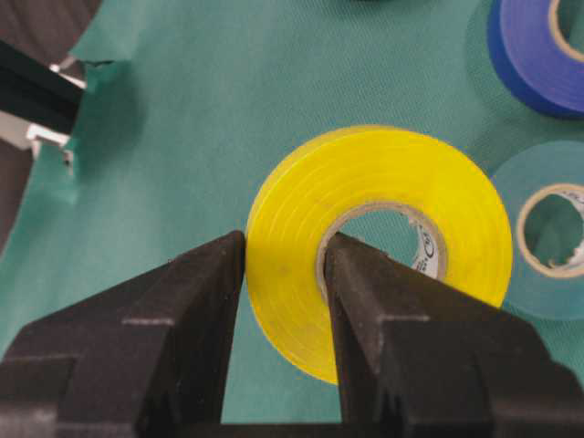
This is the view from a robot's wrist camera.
Operator: depth from camera for the spot at pixel (x=105, y=219)
Robot: Around 25cm.
Operator: Determine whether the spot at pixel (x=535, y=354) is positioned farther from the camera than the spot at pixel (x=349, y=357).
Robot: No.
Operator: Estimate the camera's range to the spot at pixel (x=28, y=392).
Robot: Around 8cm.
